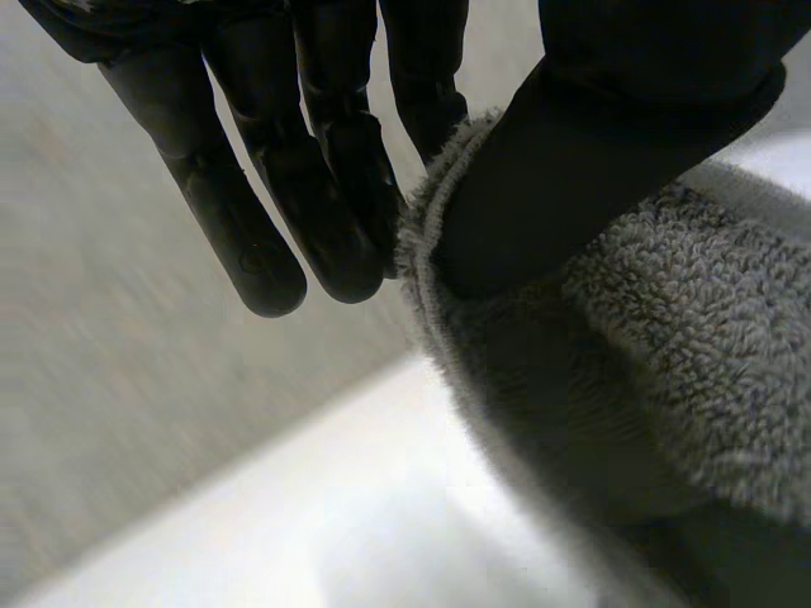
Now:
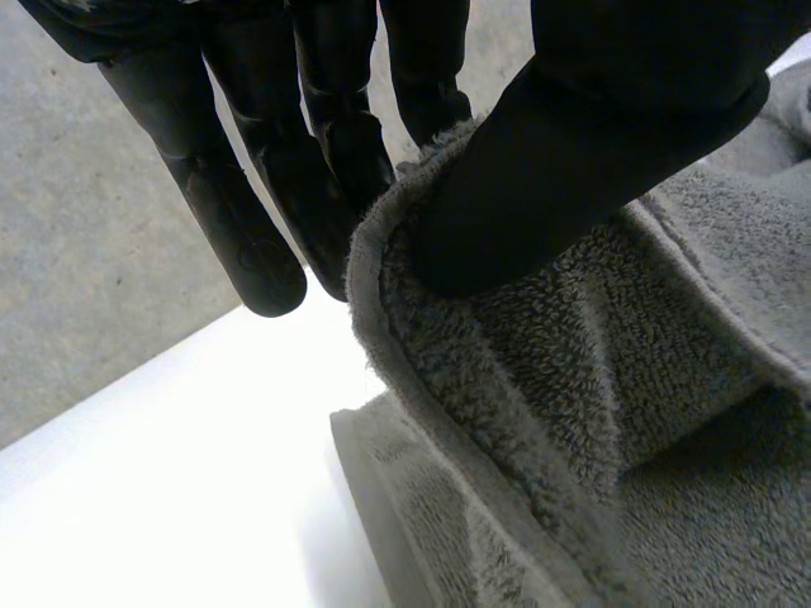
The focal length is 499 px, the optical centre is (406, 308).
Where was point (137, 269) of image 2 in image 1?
[249, 353]
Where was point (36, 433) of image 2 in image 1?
[143, 523]
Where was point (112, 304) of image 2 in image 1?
[223, 389]
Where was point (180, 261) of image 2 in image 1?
[291, 345]
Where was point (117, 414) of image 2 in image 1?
[226, 511]
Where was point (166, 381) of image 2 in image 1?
[276, 476]
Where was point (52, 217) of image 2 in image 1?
[176, 303]
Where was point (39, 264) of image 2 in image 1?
[160, 349]
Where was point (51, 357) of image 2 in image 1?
[163, 443]
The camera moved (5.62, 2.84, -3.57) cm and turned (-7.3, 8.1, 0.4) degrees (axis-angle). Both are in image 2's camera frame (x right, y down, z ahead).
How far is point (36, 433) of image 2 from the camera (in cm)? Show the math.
In image 1: (143, 523)
Lens distortion: small
Without the rotation = (143, 523) rotated by (7.3, -8.1, -0.4) degrees = (62, 468)
Shift in y = 468 - 433 = 35 px
Pixels from centre = 468 - 308 = 160 px
Depth = (focal length · move down - pixels from centre · move ahead) / shift = (499 · 2.84 - 160 · (-3.57)) / 35 = (1417.16 - (-571.2)) / 35 = 1988.36 / 35 = 56.8 cm
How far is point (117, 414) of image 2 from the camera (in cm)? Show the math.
In image 1: (226, 511)
Lens distortion: small
Without the rotation = (226, 511) rotated by (7.3, -8.1, -0.4) degrees = (153, 452)
Shift in y = 452 - 414 = 38 px
Pixels from centre = 452 - 308 = 144 px
Depth = (focal length · move down - pixels from centre · move ahead) / shift = (499 · 2.84 - 144 · (-3.57)) / 38 = (1417.16 - (-514.08)) / 38 = 1931.24 / 38 = 50.8 cm
